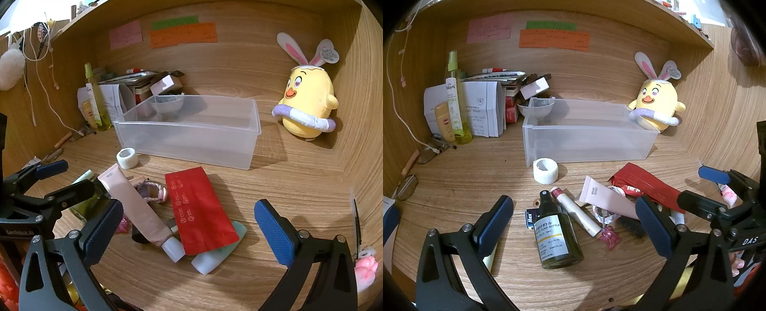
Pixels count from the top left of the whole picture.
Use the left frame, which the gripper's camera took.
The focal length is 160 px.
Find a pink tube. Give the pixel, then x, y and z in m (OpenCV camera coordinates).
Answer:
[137, 207], at (-0.061, 0.058, 0.162)

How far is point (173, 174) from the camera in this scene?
217 mm

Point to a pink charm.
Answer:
(365, 267)

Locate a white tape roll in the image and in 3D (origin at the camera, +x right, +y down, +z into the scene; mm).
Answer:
(127, 158), at (-115, 5, 262)

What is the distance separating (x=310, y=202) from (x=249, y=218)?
10.5cm

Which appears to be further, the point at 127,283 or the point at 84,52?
the point at 84,52

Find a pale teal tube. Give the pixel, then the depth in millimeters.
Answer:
(216, 254), 131 millimeters

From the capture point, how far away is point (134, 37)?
386 millimetres

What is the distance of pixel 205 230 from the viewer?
0.141 meters

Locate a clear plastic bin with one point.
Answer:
[191, 138]

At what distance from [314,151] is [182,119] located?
1.107ft

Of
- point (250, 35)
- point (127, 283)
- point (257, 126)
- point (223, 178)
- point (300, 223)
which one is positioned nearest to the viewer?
point (127, 283)

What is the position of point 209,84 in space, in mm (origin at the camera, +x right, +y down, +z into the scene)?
(55, -215, 434)

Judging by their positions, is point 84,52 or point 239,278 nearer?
point 239,278

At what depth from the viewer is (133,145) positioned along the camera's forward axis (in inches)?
11.62

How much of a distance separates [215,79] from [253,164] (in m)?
0.295

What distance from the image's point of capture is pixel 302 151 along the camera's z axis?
273 mm

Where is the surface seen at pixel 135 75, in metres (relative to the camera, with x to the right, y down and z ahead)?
(-0.155, -0.224, 0.375)

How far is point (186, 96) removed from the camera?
0.358 meters

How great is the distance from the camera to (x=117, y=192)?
16.7 cm

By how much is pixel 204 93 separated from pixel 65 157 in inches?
17.95

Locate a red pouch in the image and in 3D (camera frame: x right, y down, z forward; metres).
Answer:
(198, 211), at (0.008, 0.061, 0.161)

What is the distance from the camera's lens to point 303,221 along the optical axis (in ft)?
0.508
